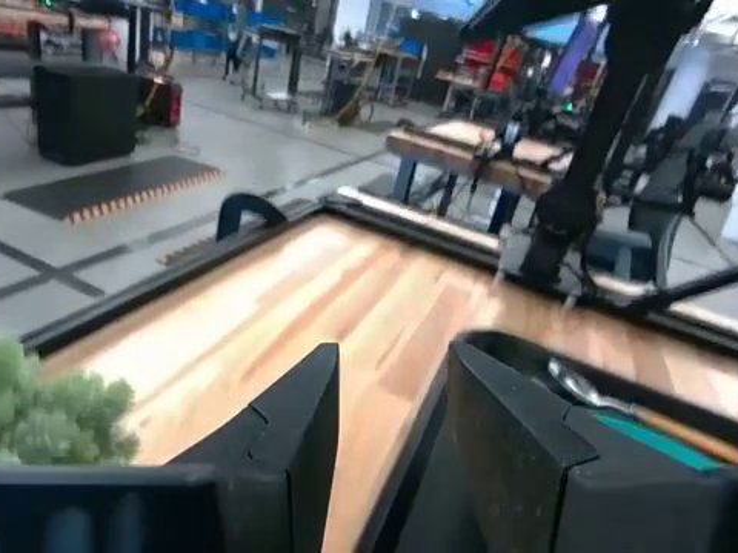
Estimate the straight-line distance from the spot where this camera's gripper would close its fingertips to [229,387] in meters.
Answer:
0.34

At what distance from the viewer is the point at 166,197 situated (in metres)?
3.11

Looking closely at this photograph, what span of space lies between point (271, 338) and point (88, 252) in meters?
2.17

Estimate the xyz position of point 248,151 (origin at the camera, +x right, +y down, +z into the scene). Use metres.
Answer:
(-1.075, -1.112, 4.395)

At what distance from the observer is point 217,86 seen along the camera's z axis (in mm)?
6197

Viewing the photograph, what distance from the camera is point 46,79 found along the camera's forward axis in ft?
9.79

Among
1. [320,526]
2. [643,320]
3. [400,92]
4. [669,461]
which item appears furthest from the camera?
[400,92]

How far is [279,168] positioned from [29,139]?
179.6cm

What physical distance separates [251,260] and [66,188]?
2814mm

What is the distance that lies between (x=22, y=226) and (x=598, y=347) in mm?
2635

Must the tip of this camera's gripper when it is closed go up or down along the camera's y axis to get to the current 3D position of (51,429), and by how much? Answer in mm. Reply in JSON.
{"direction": "down", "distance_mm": 38}

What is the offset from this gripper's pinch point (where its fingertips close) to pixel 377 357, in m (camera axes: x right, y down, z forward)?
(0.002, 0.064, 0.407)

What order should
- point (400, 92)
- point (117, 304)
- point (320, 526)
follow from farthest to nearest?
point (400, 92), point (117, 304), point (320, 526)

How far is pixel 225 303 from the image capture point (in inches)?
21.16

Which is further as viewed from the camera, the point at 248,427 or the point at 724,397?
the point at 724,397

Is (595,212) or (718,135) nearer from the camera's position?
(595,212)

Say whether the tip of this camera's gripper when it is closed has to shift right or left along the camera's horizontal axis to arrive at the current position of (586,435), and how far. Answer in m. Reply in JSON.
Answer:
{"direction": "right", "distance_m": 0.022}

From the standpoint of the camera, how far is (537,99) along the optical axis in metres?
1.88

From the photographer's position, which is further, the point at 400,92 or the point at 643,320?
the point at 400,92

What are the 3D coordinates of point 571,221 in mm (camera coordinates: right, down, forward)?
(286, -77, 713)

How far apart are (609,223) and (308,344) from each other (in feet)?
6.03

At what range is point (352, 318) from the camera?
0.57m

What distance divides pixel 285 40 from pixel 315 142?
1.61 m

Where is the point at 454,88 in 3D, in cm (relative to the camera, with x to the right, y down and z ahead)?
(94.4, -209.4, 556.9)

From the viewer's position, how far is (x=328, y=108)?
6.03 m

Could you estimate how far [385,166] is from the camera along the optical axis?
4.95 m

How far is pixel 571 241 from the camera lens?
2.459ft
